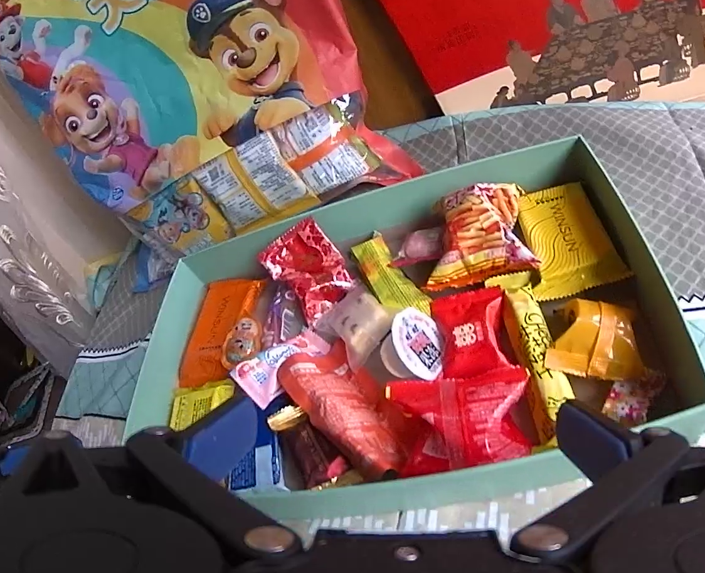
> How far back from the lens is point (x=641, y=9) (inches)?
It's roughly 13.4 inches from the lens.
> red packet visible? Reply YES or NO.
YES
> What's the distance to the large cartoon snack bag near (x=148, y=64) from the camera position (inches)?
I'd estimate 15.9 inches.
